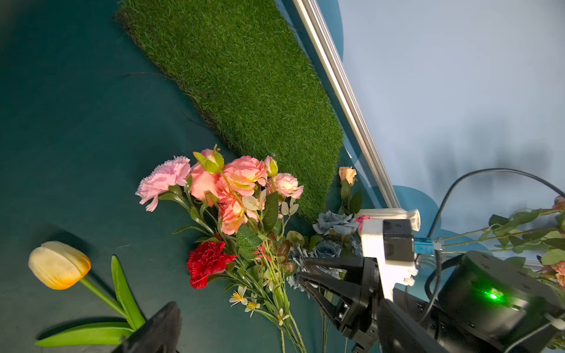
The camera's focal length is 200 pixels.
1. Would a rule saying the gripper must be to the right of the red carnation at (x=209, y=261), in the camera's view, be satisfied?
yes
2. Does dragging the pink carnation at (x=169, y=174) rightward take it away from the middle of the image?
no
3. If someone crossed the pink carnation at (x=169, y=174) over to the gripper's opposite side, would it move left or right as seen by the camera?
right
